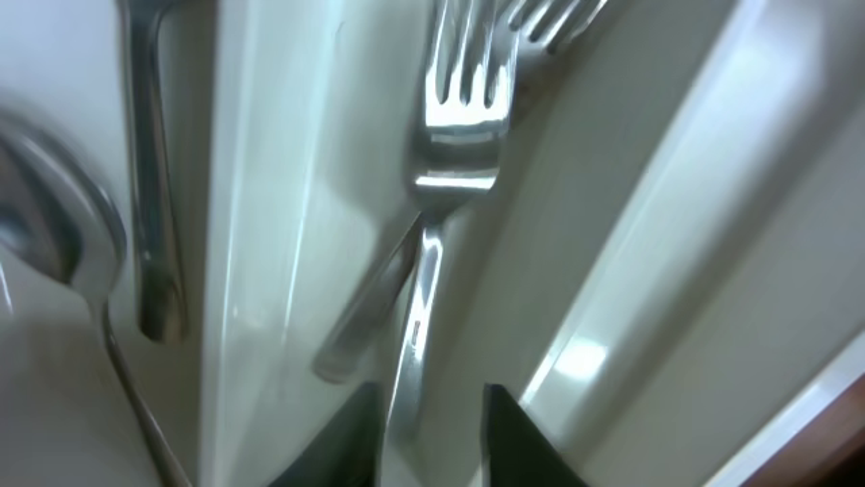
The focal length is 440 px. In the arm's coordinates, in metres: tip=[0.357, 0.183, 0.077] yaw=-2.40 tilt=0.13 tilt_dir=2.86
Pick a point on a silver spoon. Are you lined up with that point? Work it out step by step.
Silver spoon: at (61, 225)
Going straight down, the gripper lands at: (415, 224)
Offset right in the picture ≈ -0.117 m
Offset up in the picture ≈ 0.010 m
Picture right, in the arm's axes = (cos(yaw), sin(yaw)) = (cos(-2.40), sin(-2.40)) = (-0.737, -0.675)
Picture up, in the arm's axes = (-sin(yaw), cos(yaw)) = (0.675, -0.737)
Move = offset right × picture right + offset up × picture up = -0.117 × (-0.737, -0.675) + 0.010 × (0.675, -0.737) = (0.093, 0.072) m
New position = tip + move = (0.357, 0.183) + (0.093, 0.072) = (0.450, 0.255) m
Length of the move = √(0.093² + 0.072²) = 0.118 m
Lined up (within 0.02 m)? 0.118 ≥ 0.02, so no
